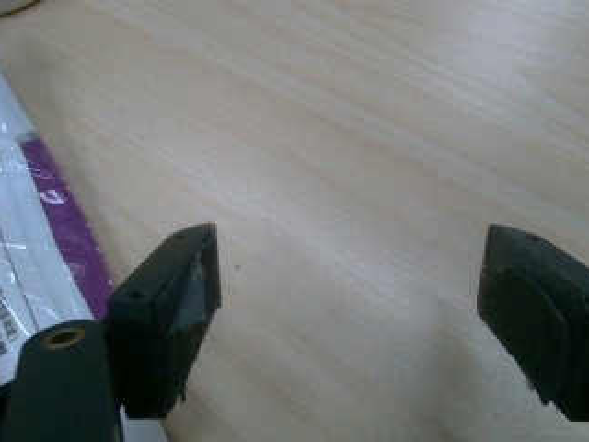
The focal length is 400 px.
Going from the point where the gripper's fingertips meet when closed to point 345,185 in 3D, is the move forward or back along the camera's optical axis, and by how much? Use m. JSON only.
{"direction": "forward", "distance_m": 0.032}

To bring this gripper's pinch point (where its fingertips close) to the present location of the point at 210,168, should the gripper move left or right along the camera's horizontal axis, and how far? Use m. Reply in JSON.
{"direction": "left", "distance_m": 0.046}

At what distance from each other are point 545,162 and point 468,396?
0.086 metres

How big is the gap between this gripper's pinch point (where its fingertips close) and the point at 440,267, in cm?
3.7

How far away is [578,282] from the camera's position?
6.7 centimetres

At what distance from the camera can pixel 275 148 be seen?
15.5cm

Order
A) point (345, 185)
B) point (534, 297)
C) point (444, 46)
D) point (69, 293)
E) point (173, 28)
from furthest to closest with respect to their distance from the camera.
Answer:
point (173, 28) → point (444, 46) → point (345, 185) → point (69, 293) → point (534, 297)

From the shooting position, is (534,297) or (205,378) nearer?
(534,297)

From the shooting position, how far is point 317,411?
11.2cm

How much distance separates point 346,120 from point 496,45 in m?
0.075

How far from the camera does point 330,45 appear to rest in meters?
0.178

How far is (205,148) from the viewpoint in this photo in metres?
0.159

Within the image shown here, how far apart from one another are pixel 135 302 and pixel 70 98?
0.155 meters

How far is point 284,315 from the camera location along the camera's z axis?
4.95 inches

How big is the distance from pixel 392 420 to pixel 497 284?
5.0 centimetres

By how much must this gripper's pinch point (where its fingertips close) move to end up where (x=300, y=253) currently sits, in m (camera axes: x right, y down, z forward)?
(-0.011, 0.002, 0.023)

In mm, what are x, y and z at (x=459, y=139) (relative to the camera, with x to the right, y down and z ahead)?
(62, -31, 147)

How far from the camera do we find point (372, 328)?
4.75 inches

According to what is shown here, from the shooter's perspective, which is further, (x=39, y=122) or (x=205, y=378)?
(x=39, y=122)

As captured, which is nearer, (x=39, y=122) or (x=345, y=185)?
(x=345, y=185)

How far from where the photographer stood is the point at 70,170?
0.532 ft

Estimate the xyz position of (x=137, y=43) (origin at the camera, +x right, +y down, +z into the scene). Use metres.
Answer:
(-0.074, -0.084, 0.192)

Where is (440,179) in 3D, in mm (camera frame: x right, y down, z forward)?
(52, -15, 140)

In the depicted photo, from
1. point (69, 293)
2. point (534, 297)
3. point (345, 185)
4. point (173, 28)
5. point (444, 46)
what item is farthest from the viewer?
point (173, 28)

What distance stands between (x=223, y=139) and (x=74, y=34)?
0.107 metres

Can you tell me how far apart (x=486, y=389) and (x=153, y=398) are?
0.090 meters

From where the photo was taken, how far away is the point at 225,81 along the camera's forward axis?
0.175 meters
